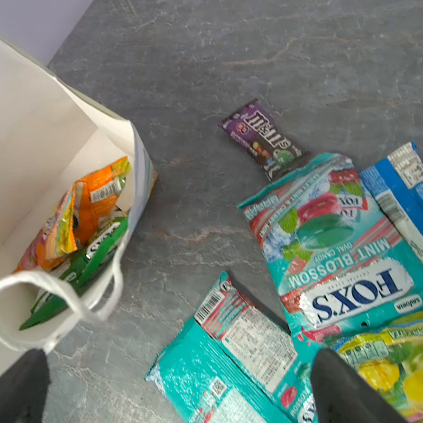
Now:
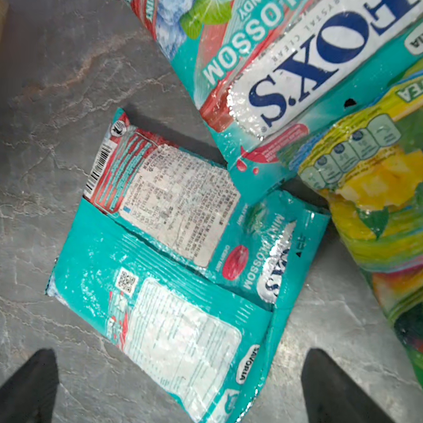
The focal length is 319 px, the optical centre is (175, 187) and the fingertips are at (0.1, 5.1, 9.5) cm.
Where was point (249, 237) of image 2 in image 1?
[298, 382]
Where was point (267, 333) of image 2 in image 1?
out of view
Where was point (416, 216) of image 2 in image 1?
[393, 398]
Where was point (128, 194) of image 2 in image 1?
[229, 331]
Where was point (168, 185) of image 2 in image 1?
[255, 334]
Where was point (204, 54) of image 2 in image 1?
[291, 270]
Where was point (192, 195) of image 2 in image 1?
[269, 345]
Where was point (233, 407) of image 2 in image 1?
out of view
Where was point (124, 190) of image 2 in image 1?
[226, 327]
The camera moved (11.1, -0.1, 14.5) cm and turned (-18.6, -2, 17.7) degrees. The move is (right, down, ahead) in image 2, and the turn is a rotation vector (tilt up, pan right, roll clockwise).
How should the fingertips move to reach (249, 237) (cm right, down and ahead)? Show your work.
Same point in image 1: (298, 382)
Lens distortion: small
Without the rotation = (298, 382) rotated by (18.6, 2, -17.7) degrees = (330, 221)
Parallax in x = 330 − 249 = 81 px
Pixels from centre = 330 − 175 = 155 px
Depth = (focal length × move right − pixels from centre × move ahead) ÷ parallax = (319 × 11.1 − 155 × 14.5) ÷ 81 = (3540.9 − 2247.5) ÷ 81 = 1293.4 ÷ 81 = 16.0 cm
Right of the camera ≈ 3.7 cm
Down from the camera ≈ 2.3 cm
From the fingertips = (right, down, depth) − fingertips = (3.7, 2.3, 16.0) − (0.1, 5.1, 9.5) = (3.6, -2.8, 6.5) cm
Between the fingers? no
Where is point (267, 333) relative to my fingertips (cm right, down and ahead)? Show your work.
Same point in image 1: out of view, so can't triangulate
Estimated depth ≈ 16.7 cm
Right of the camera ≈ 4.8 cm
Down from the camera ≈ 7.1 cm
From the fingertips = (right, down, depth) − fingertips = (4.8, 7.1, 16.7) − (0.1, 5.1, 9.5) = (4.7, 2.0, 7.2) cm
Between the fingers? no
